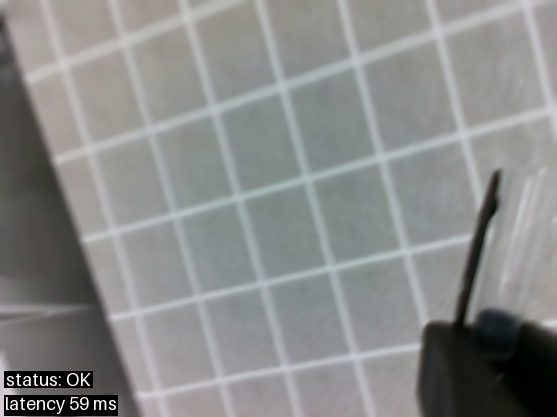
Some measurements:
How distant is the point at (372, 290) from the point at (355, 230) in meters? 0.032 meters.
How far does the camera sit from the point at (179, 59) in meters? 0.282 meters.
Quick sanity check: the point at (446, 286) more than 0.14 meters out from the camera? Yes.
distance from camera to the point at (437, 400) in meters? 0.101 meters.
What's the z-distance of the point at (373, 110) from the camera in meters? 0.258 meters.
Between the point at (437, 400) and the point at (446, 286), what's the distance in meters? 0.169 meters.
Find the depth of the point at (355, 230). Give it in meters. 0.271 meters.
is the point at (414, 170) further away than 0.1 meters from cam Yes.
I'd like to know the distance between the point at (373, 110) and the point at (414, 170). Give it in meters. 0.036 meters.
